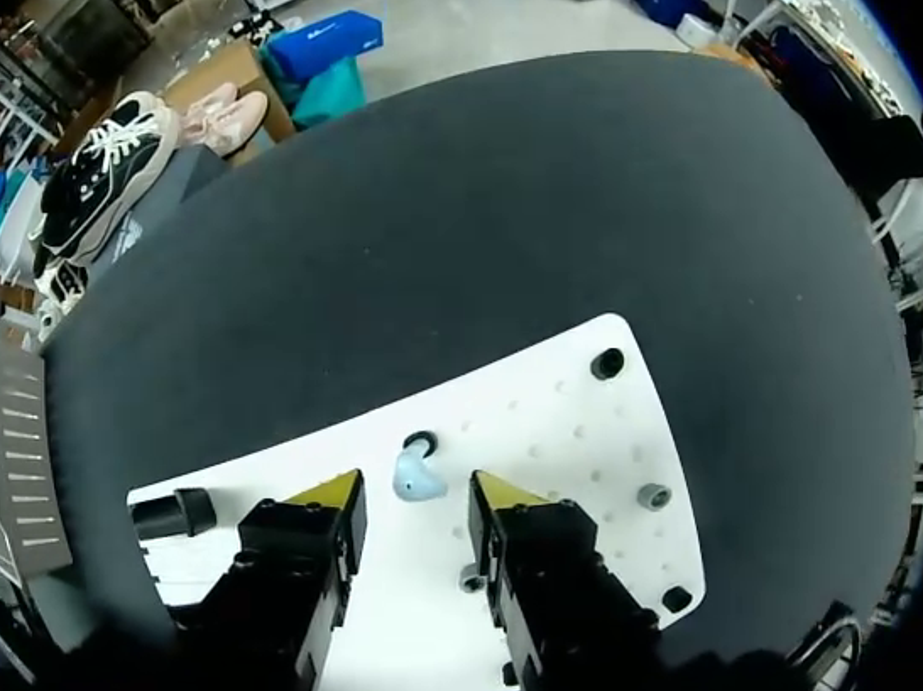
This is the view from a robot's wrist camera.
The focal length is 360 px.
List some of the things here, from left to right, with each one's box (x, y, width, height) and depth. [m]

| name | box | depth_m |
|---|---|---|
| cardboard box | [162, 39, 134, 105] | 0.645 |
| pink shoe | [205, 91, 64, 66] | 0.505 |
| teal bag | [292, 57, 75, 71] | 0.817 |
| light blue plastic part | [392, 439, 56, 63] | 0.105 |

